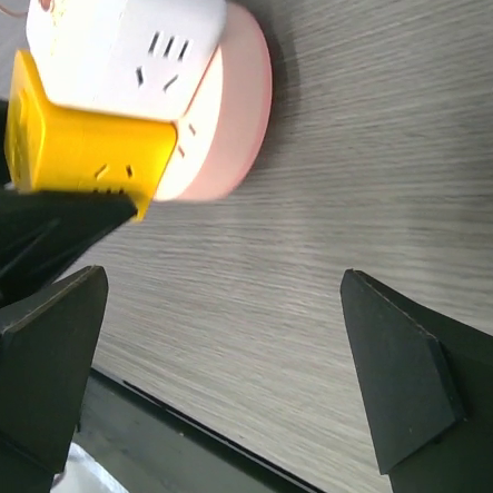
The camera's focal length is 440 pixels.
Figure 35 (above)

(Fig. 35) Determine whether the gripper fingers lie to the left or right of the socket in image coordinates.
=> Right
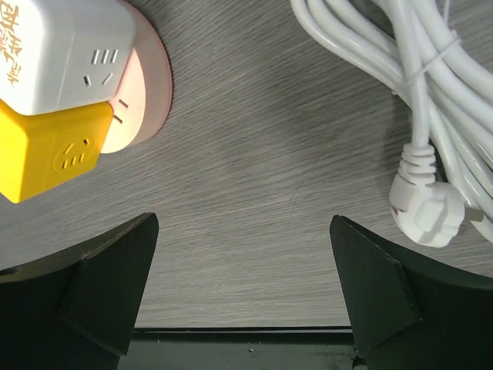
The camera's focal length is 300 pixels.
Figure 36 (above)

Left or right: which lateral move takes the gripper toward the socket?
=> Left
